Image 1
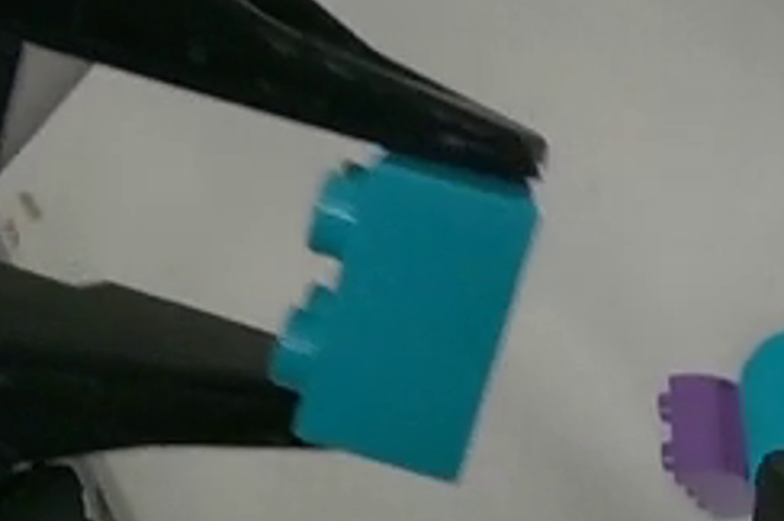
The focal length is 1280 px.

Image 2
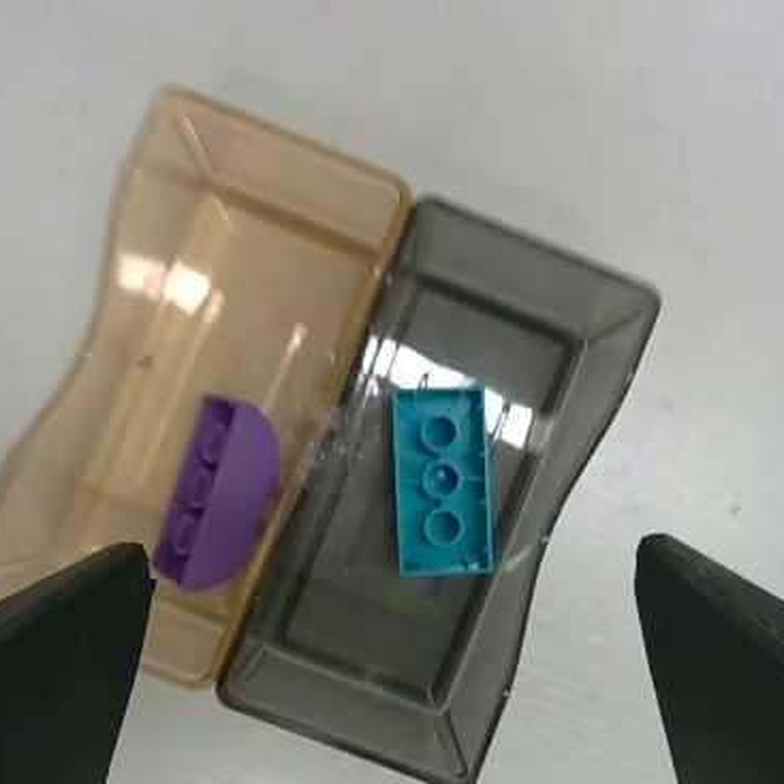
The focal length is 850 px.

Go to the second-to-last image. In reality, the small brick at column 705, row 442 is 2.5 centimetres wide.
